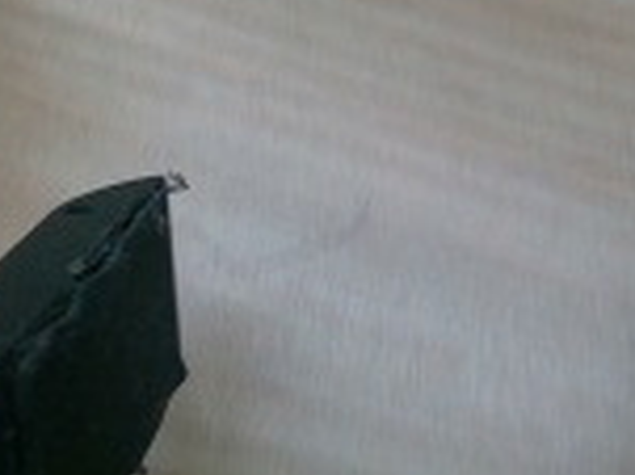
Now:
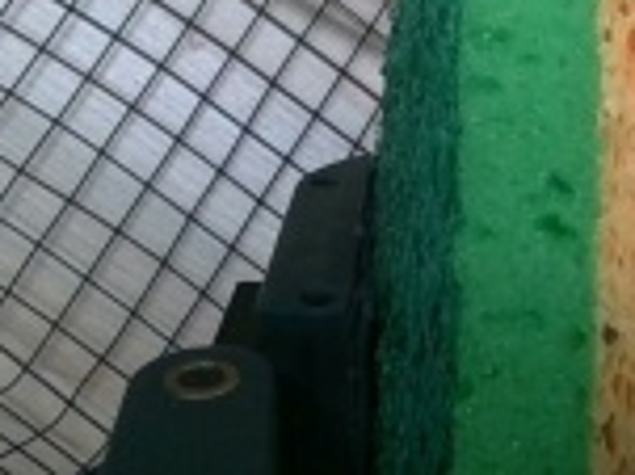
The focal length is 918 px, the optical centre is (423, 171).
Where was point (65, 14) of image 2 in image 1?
out of view
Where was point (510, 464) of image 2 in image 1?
moved
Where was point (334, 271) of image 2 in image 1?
on the gripper
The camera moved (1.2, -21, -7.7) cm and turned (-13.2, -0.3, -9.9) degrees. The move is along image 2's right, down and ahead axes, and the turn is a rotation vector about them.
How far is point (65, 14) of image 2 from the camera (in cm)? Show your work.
Match in image 1: out of view, so can't triangulate
Estimated depth ≈ 22.3 cm
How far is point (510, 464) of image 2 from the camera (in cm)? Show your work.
Match in image 1: it moved, so can't triangulate
Estimated depth ≈ 6.8 cm
